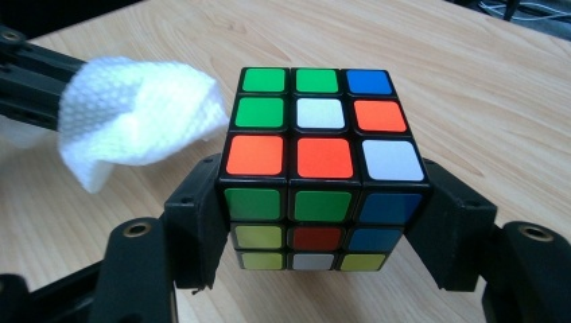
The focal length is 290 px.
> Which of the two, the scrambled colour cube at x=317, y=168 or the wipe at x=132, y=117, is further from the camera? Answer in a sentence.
When the scrambled colour cube at x=317, y=168 and the wipe at x=132, y=117 are compared by camera distance, the farther is the wipe.
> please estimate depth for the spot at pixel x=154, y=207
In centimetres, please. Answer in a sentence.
Seen from the camera, the spot at pixel x=154, y=207 lies at a depth of 17.8 cm.
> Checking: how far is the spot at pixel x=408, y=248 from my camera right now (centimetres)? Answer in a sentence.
Looking through the camera, the spot at pixel x=408, y=248 is about 15.3 cm away.
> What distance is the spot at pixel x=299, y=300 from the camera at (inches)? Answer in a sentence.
From the lens, the spot at pixel x=299, y=300 is about 5.5 in away.
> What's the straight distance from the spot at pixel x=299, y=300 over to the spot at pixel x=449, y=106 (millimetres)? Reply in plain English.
Straight-line distance, the spot at pixel x=299, y=300 to the spot at pixel x=449, y=106: 175 mm.
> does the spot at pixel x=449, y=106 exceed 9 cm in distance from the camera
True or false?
true
